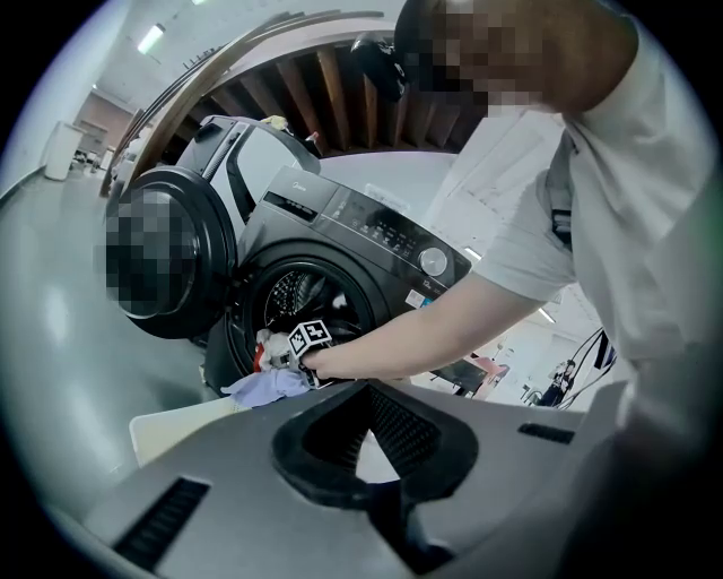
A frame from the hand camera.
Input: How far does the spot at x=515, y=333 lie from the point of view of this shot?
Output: 2.798 m
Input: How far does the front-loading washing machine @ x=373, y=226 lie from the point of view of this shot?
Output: 0.381 m
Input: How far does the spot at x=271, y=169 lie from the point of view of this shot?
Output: 0.552 m
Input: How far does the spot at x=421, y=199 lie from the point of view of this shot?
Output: 1.740 m
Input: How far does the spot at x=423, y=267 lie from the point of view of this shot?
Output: 0.371 m
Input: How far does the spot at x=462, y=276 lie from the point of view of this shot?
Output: 0.390 m
